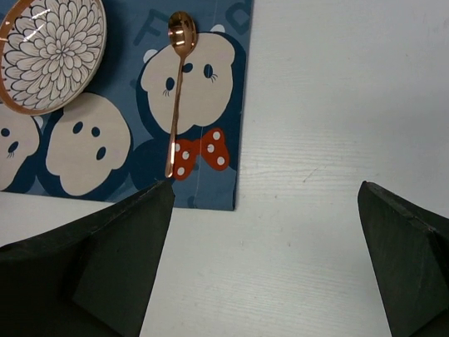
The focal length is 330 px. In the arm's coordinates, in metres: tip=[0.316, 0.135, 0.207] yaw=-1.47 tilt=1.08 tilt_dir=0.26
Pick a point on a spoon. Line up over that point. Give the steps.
Spoon: at (176, 93)
Where the gripper would land: (321, 199)
Error right in the picture ≈ -0.176 m
Error up in the picture ≈ 0.132 m
Picture right, in the arm's axes = (cos(yaw), sin(yaw)) = (cos(-1.47), sin(-1.47)) = (0.101, -0.995)
Picture up, in the arm's axes = (-sin(yaw), cos(yaw)) = (0.995, 0.101)
Move = error right × picture right + error up × picture up = -0.176 × (0.101, -0.995) + 0.132 × (0.995, 0.101) = (0.114, 0.188) m
Target = tip + move = (0.316, 0.135) + (0.114, 0.188) = (0.430, 0.323) m
Length of the move = √(0.114² + 0.188²) = 0.220 m
Lined up to begin with (within 0.02 m)? 0.220 ≥ 0.02, so no
